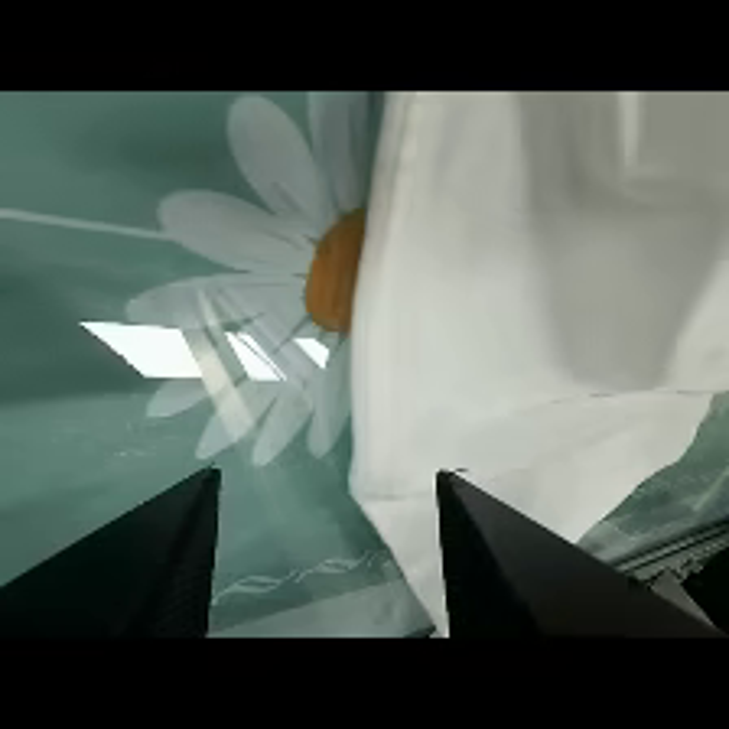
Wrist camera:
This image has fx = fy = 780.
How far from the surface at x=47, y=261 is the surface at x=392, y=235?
8.3 centimeters.
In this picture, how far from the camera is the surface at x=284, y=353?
18.8 centimeters.
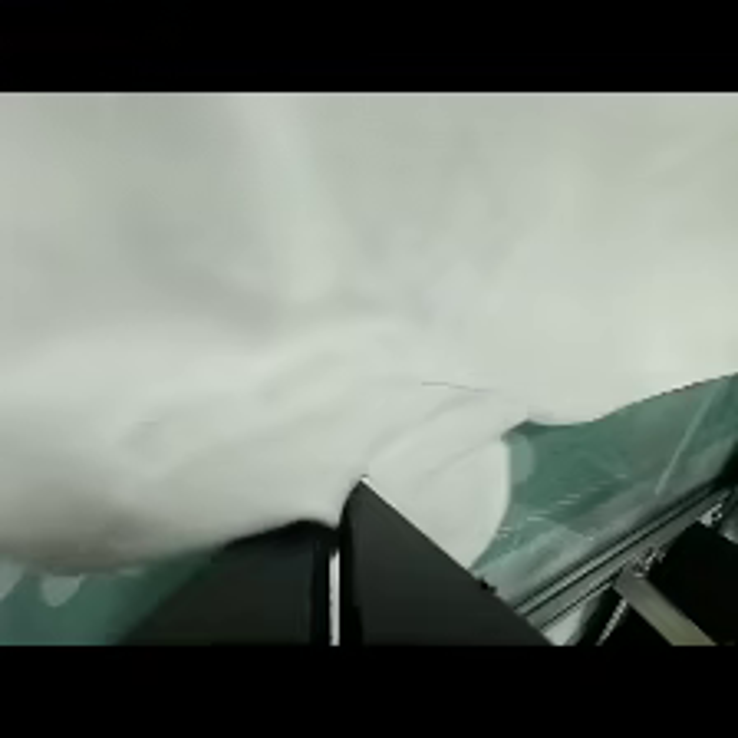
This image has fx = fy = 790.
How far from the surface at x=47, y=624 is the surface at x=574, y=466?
27.6 centimeters.
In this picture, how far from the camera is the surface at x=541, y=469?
36.0 centimeters.
